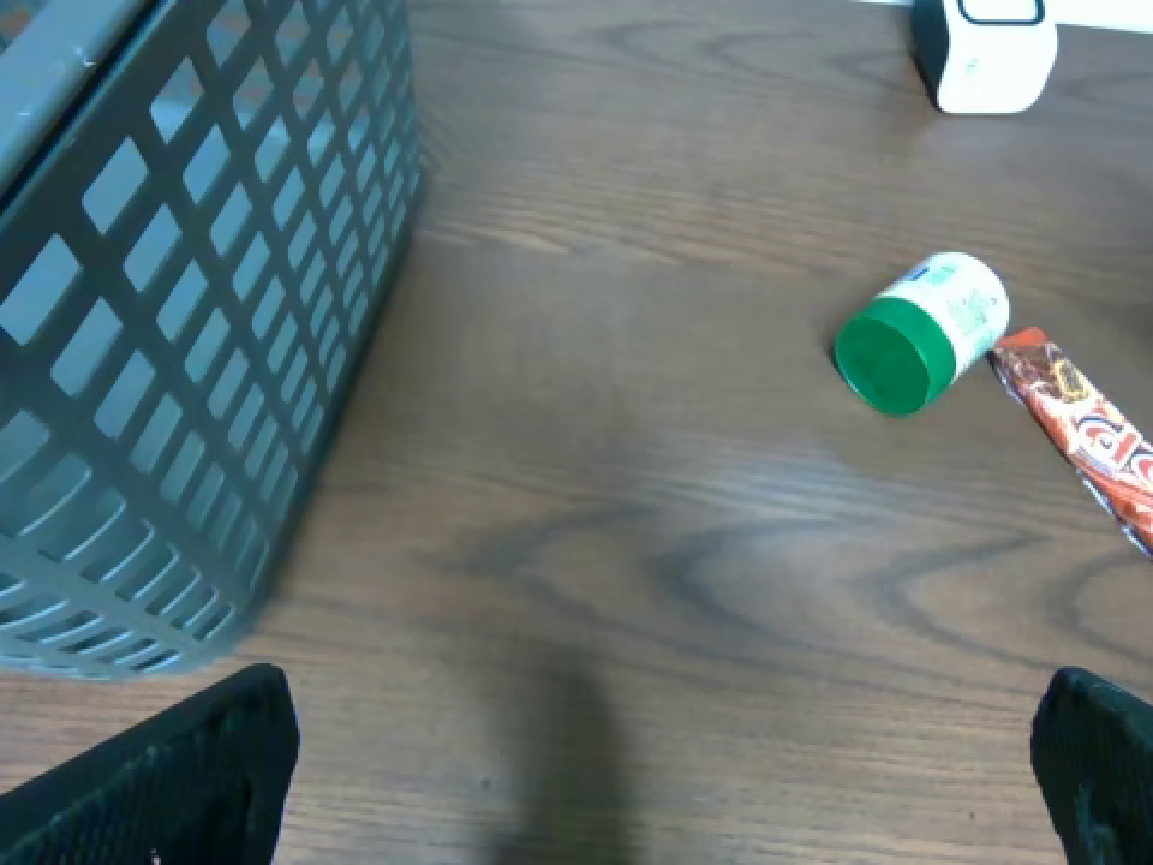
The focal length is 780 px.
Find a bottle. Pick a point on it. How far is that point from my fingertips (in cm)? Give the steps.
Where the fingertips would meet: at (649, 711), depth: about 9.5 cm
Bottle: at (933, 323), depth: about 42.0 cm
Ahead = object depth - fingertip depth = 42.0 - 9.5 = 32.5 cm
Right of the fingertips: about 14.9 cm
Down from the fingertips: about -9.4 cm
Straight-line distance = sqrt(ahead^2 + right^2 + down^2) = sqrt(32.5^2 + 14.9^2 + (-9.4)^2) = 37.0 cm
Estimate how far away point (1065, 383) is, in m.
0.463
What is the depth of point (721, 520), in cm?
42.6
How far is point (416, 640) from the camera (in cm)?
38.0
